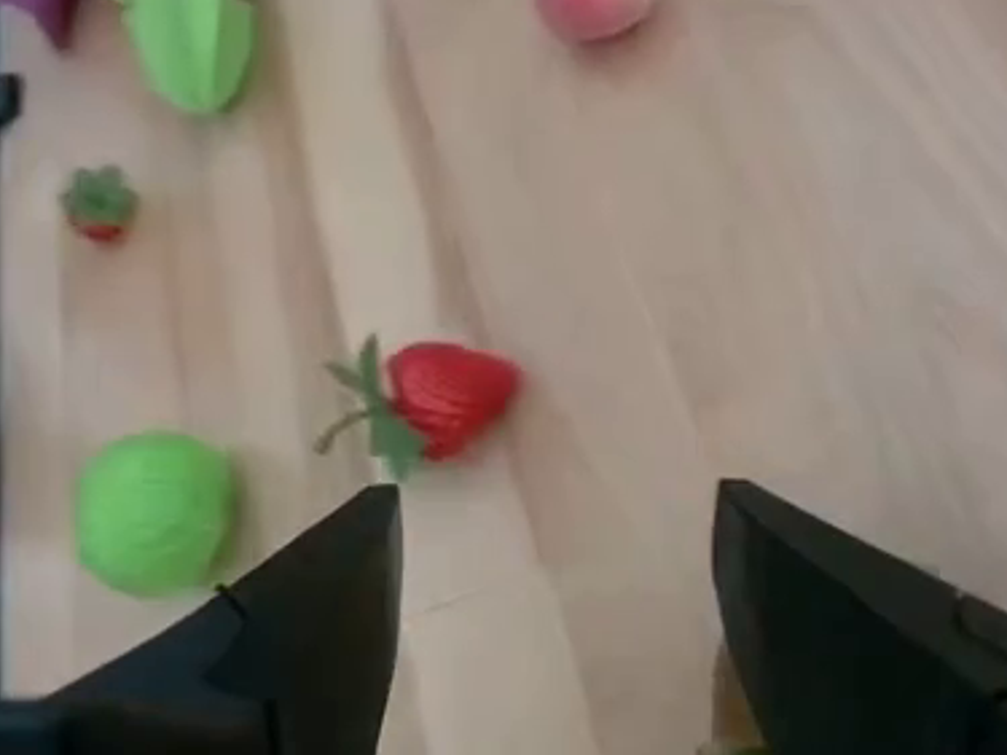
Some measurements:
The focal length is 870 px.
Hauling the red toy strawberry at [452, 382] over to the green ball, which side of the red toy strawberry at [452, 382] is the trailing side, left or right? right
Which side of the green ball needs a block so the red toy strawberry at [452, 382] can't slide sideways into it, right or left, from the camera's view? right
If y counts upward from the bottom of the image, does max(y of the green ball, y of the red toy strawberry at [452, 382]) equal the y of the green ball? no
